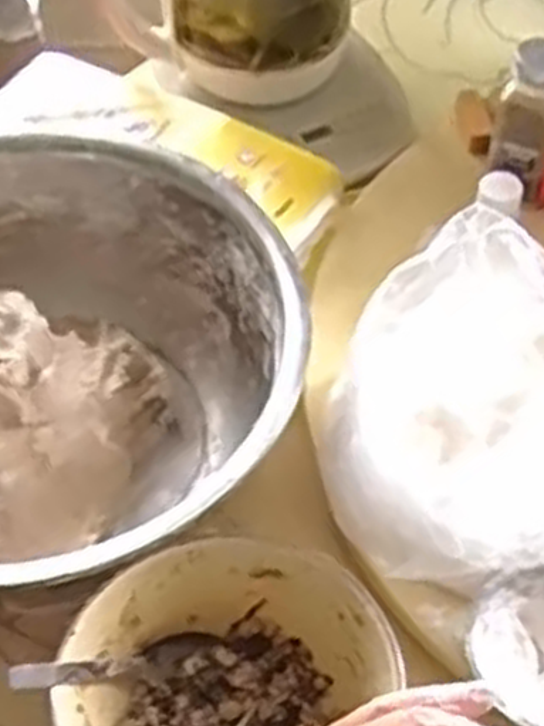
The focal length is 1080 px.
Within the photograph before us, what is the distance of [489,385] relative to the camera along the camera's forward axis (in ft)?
2.531

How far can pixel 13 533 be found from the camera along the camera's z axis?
772mm

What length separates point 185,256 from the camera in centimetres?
87.0

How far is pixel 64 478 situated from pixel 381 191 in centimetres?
36.9

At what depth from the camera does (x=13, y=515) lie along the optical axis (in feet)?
2.541

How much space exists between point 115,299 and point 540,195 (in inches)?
13.97

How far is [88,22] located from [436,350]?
795 millimetres

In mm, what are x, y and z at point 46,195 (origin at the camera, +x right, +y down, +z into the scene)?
(-169, -121, 879)

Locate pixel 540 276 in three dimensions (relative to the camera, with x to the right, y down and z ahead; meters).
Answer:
(0.170, -0.053, 0.696)

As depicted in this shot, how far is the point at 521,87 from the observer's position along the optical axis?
0.873 m

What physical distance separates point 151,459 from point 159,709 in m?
0.227

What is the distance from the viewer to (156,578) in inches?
26.98

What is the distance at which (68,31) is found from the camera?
1.392 m

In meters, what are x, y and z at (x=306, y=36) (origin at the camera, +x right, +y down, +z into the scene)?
(0.032, -0.267, 0.985)

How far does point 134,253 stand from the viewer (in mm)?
906

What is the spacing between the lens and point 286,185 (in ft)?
2.931
